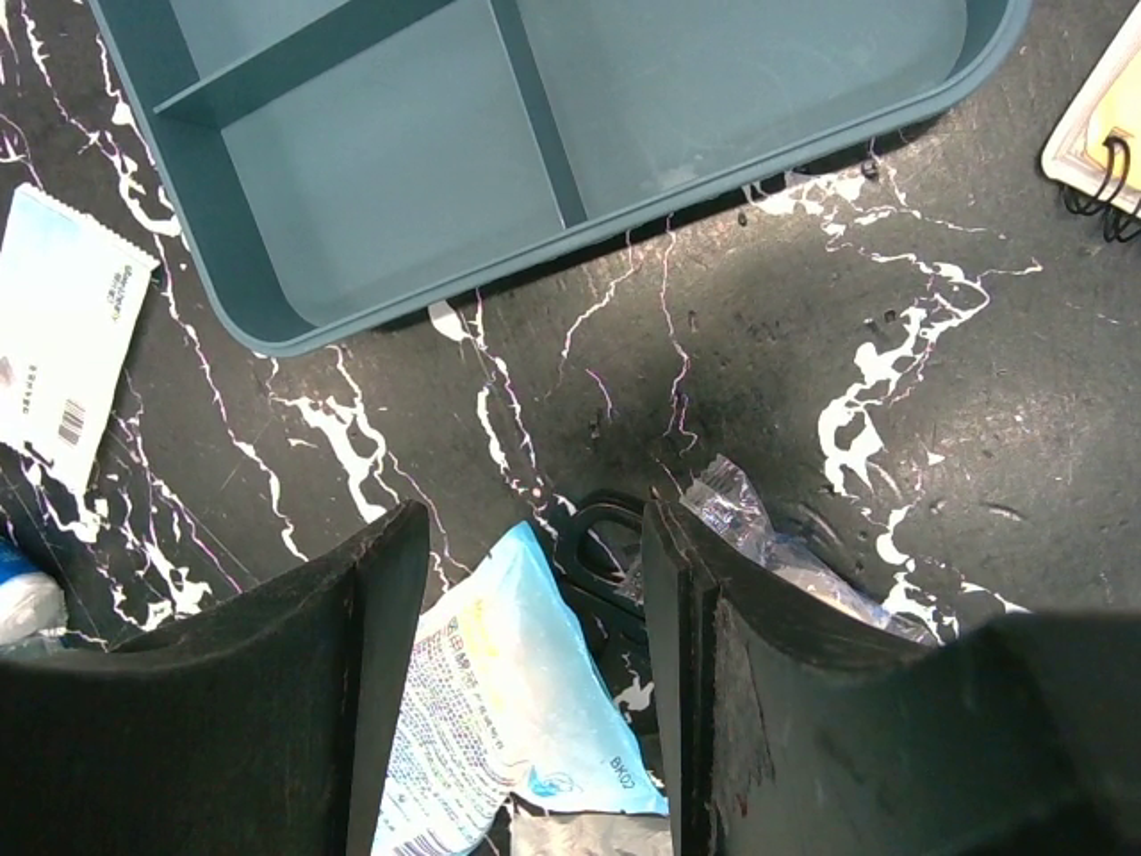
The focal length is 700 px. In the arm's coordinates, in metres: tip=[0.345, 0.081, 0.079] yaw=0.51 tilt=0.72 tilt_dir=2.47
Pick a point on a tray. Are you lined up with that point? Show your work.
Tray: at (369, 159)
Going straight down, the gripper lands at: (608, 444)
Error right in the picture ≈ -0.073 m
Error up in the picture ≈ 0.083 m
Picture right, in the arm's axes = (cos(yaw), sin(yaw)) = (cos(0.51), sin(0.51)) = (0.873, 0.488)
Picture up, in the arm's axes = (-sin(yaw), cos(yaw)) = (-0.488, 0.873)
Move = error right · picture right + error up · picture up = -0.073 · (0.873, 0.488) + 0.083 · (-0.488, 0.873) = (-0.104, 0.037) m
Target = tip + move = (0.345, 0.081) + (-0.104, 0.037) = (0.241, 0.118) m
Distance to move = √((-0.104)² + 0.037²) = 0.110 m
Lined up (within 0.02 m)? 0.110 ≥ 0.02, so no
